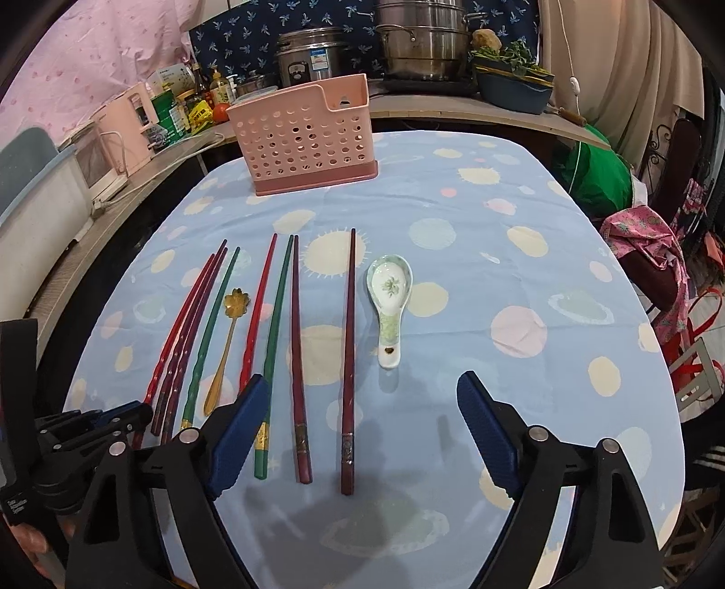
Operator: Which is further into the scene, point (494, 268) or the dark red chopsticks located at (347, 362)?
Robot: Point (494, 268)
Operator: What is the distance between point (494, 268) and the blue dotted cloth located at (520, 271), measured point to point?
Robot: Approximately 0.027 metres
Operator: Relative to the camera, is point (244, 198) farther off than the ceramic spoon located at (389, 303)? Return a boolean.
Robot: True
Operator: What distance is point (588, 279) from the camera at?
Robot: Approximately 0.212 metres
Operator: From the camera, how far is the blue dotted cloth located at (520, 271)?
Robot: Approximately 0.226 metres
